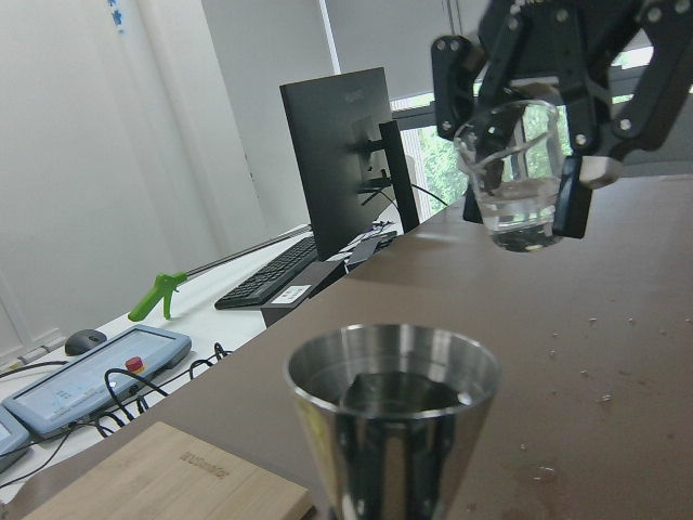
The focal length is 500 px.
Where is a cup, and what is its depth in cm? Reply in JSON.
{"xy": [393, 400], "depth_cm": 14.1}
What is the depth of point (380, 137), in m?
1.181
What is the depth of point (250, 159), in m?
2.354
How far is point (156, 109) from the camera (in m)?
2.429
